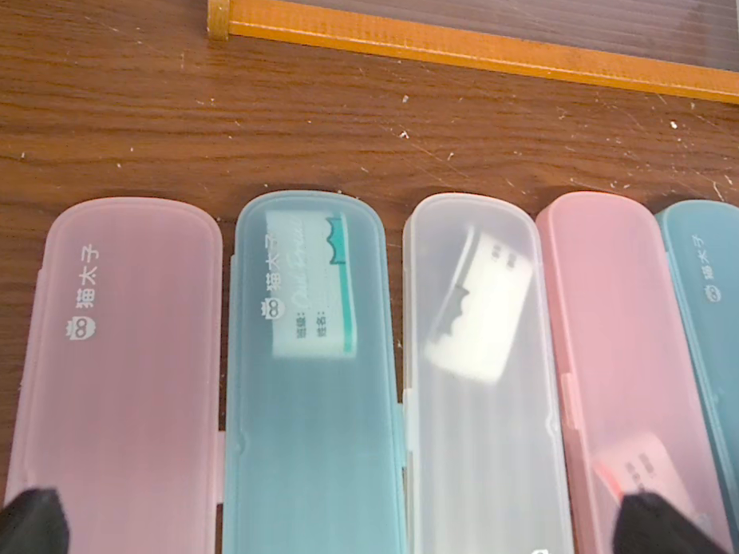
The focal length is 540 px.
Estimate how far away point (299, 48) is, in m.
0.321
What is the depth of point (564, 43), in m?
0.369
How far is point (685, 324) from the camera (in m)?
0.301
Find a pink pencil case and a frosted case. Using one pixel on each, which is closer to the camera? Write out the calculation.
Pink pencil case: at (119, 438), depth ~ 21.0 cm
Frosted case: at (492, 534), depth ~ 23.3 cm
Compare the depths: 21.0 < 23.3
Closer: pink pencil case
